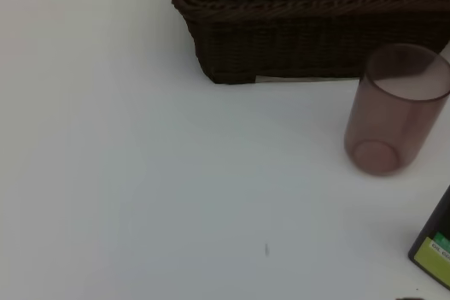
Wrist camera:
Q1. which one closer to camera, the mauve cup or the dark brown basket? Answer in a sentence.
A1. Looking at the mauve cup and the dark brown basket, the camera sits closer to the mauve cup.

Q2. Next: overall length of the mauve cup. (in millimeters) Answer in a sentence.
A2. Judging from the image, the mauve cup is about 116 millimetres long.

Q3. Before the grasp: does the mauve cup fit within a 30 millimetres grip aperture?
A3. no

